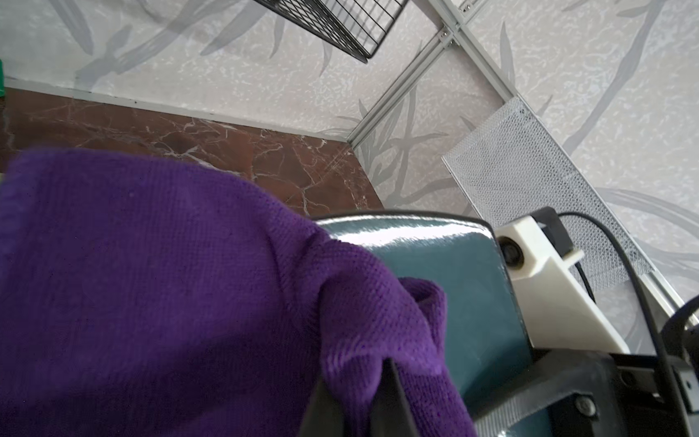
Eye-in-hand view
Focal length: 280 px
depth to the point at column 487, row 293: 0.140m.
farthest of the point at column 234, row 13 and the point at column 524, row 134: The point at column 524, row 134.
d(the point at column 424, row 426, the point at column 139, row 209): 0.102m.
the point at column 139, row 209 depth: 0.090m.
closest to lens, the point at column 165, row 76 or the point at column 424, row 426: The point at column 424, row 426.
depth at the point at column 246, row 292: 0.095m.
